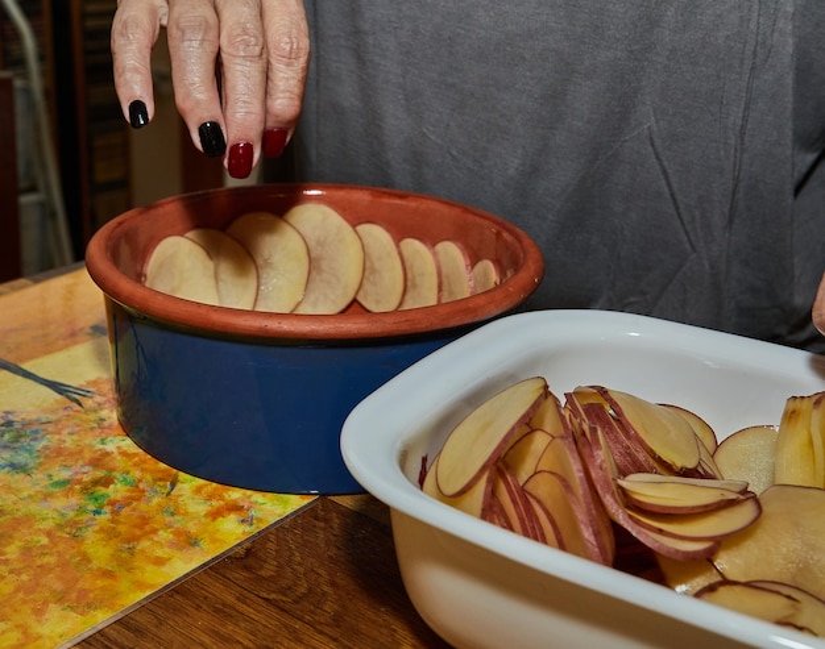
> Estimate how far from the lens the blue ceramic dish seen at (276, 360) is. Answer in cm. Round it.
72 cm
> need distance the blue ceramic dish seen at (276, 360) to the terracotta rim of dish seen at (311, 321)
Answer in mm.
26 mm
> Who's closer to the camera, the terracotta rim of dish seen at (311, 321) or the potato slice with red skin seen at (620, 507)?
the potato slice with red skin
